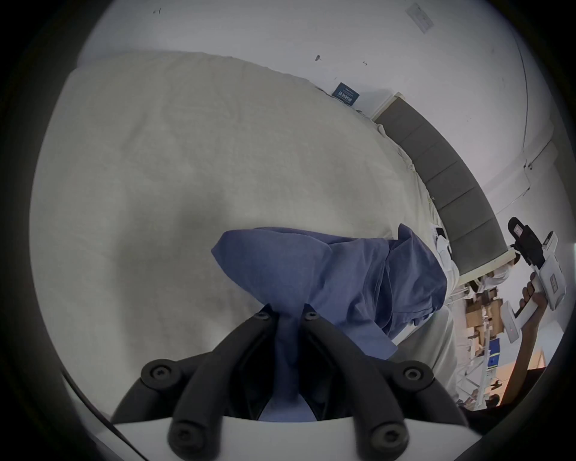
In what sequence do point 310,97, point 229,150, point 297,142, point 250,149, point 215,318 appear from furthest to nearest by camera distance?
point 310,97 > point 297,142 > point 250,149 > point 229,150 > point 215,318

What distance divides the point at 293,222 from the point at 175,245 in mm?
140

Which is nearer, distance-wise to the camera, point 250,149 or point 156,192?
point 156,192

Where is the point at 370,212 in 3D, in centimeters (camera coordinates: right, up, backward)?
(16.8, 3.7, -32.4)

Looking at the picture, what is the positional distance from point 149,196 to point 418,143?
1.129 metres

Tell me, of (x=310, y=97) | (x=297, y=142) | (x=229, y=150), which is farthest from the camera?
(x=310, y=97)

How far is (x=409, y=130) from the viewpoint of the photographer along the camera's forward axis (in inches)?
28.78

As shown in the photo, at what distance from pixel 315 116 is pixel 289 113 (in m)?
0.113

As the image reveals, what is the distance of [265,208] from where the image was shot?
0.665 ft

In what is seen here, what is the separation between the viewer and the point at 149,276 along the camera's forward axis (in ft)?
0.361

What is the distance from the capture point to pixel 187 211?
0.152 metres

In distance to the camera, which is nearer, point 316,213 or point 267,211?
point 267,211

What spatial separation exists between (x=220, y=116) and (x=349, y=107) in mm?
993

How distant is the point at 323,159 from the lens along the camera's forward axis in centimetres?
32.1

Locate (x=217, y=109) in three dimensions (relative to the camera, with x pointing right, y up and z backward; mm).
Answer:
(-129, 221, -240)

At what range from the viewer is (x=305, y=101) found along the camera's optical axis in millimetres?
467

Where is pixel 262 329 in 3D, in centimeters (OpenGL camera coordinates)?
(-1.3, -5.1, -7.7)

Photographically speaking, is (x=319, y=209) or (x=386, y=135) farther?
(x=386, y=135)

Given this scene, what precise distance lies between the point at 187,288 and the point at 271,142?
0.252m

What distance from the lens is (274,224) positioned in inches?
7.84

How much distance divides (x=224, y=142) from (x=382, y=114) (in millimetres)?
1224

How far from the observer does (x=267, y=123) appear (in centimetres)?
28.7

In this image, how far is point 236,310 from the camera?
136 millimetres
